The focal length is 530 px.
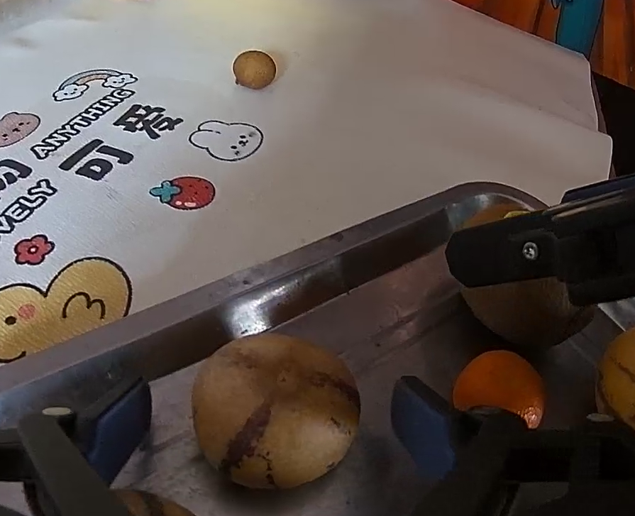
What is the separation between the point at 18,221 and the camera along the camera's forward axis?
22.1 centimetres

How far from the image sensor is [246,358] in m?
0.137

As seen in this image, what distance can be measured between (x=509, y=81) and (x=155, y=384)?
1.270 feet

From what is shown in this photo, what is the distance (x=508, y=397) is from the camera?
0.541 ft

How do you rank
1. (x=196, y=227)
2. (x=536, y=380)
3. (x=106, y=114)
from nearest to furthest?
(x=536, y=380) < (x=196, y=227) < (x=106, y=114)

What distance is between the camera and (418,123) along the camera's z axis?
0.338 m

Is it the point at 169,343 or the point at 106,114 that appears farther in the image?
the point at 106,114

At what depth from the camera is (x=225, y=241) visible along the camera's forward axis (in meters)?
0.235

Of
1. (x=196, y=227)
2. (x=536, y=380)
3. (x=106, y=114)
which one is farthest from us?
(x=106, y=114)

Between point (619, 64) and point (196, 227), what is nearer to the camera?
point (196, 227)

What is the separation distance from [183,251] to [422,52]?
31.1cm

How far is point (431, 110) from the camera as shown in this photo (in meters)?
0.355

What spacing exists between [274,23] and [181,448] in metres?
0.381

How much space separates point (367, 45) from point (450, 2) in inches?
8.67

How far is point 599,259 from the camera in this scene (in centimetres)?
10.7

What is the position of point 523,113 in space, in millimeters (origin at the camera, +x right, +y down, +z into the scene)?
(161, -110, 374)

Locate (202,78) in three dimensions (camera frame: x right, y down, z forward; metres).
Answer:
(-0.078, -0.124, 0.343)

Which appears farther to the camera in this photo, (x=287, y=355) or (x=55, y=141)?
(x=55, y=141)

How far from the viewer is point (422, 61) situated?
417 millimetres

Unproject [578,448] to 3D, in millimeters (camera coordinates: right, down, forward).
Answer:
(47, 33, 81)

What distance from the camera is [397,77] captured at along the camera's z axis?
38.6 centimetres

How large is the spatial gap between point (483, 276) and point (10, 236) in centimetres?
20.1

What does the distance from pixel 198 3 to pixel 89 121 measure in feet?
0.742
